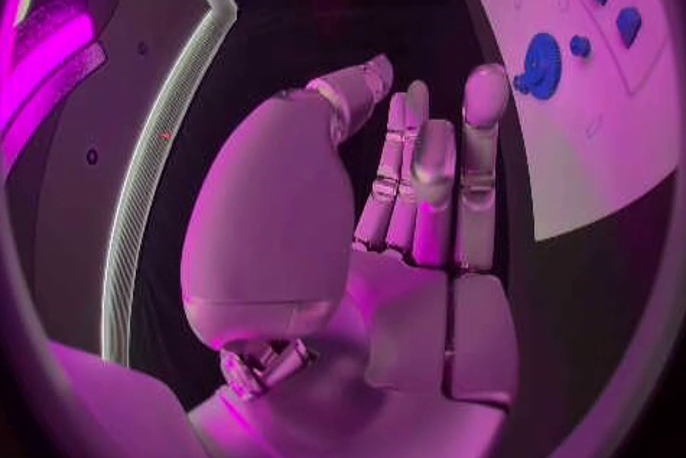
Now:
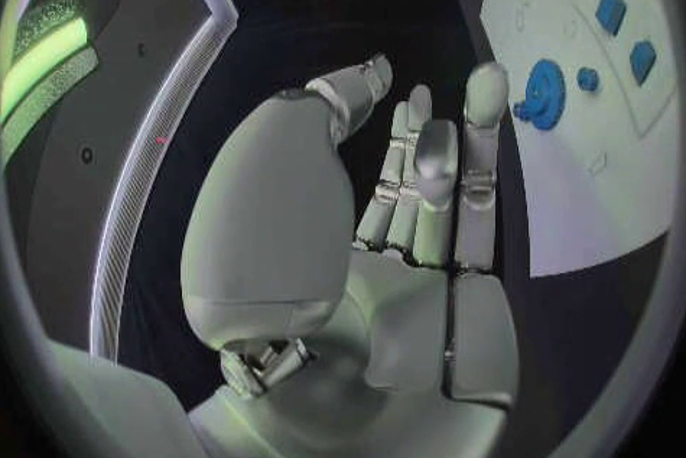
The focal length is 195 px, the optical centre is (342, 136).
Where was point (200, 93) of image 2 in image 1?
[202, 88]
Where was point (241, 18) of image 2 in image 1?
[241, 11]
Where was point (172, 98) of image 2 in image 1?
[174, 96]
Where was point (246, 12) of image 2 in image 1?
[245, 5]
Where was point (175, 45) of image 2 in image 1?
[175, 42]
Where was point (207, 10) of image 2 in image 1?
[206, 5]
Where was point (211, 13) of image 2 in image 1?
[211, 8]
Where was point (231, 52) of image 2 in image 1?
[232, 46]
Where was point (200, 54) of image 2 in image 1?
[200, 49]
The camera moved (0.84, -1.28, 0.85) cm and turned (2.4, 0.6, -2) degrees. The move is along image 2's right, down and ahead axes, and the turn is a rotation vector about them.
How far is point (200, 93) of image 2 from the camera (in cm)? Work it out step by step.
In image 1: (202, 88)
Lens distortion: too large to triangulate
Depth: about 115.9 cm
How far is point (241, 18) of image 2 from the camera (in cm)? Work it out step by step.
In image 1: (241, 11)
Lens distortion: too large to triangulate
Depth: about 142.6 cm
